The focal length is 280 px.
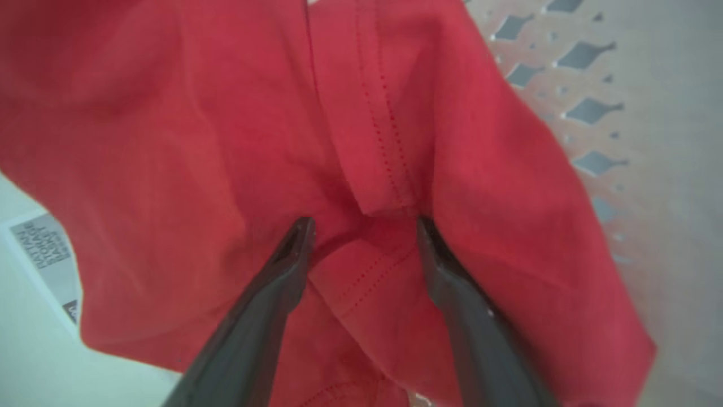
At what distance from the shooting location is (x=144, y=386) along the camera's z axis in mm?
140

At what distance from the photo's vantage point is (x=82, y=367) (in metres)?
0.131

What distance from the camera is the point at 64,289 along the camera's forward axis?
0.402 feet

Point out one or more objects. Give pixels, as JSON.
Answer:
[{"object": "clothing", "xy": [169, 142]}]
